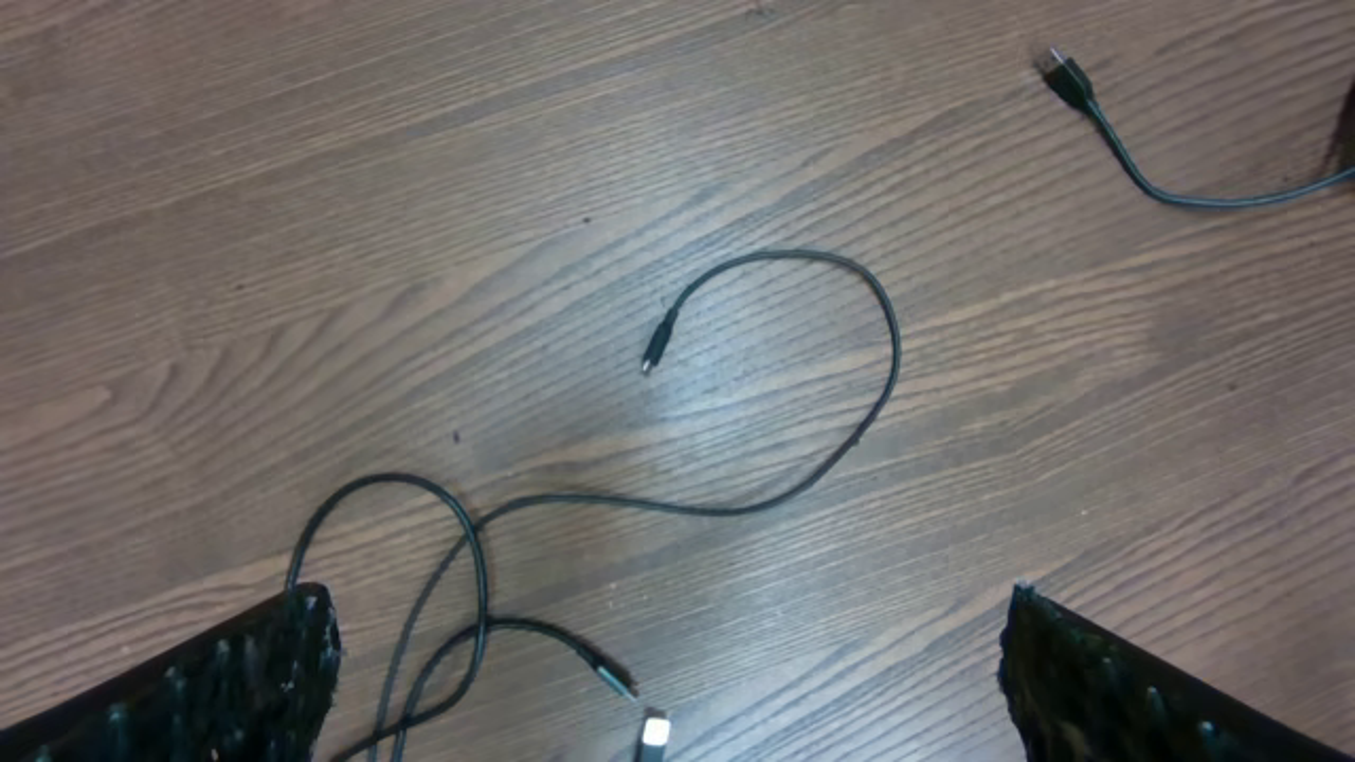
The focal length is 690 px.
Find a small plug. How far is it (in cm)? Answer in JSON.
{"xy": [1066, 77], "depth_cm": 42.8}
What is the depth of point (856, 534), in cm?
40.8
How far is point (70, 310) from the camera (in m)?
0.39
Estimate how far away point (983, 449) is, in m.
0.41
